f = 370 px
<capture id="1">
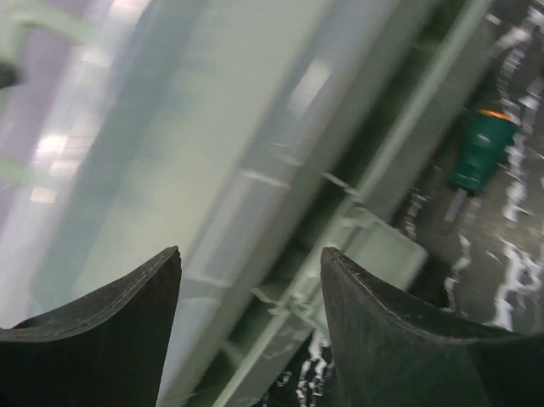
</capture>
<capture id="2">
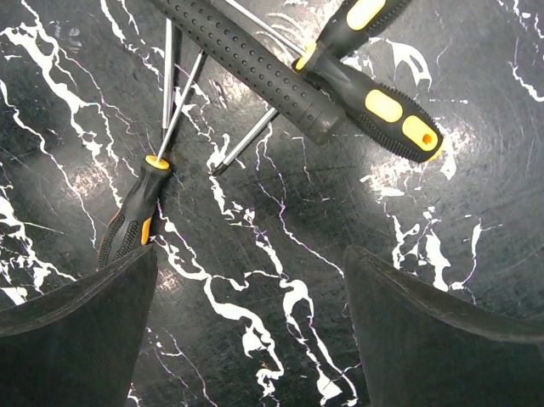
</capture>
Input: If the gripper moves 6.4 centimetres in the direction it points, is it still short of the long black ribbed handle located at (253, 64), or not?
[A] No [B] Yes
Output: [B] Yes
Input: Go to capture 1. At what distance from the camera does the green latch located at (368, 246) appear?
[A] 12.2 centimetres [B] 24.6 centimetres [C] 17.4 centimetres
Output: [B] 24.6 centimetres
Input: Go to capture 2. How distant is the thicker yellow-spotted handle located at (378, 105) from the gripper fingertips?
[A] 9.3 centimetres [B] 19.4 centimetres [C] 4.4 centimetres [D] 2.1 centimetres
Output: [A] 9.3 centimetres
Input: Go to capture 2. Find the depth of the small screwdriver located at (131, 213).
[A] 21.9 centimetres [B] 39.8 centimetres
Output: [A] 21.9 centimetres
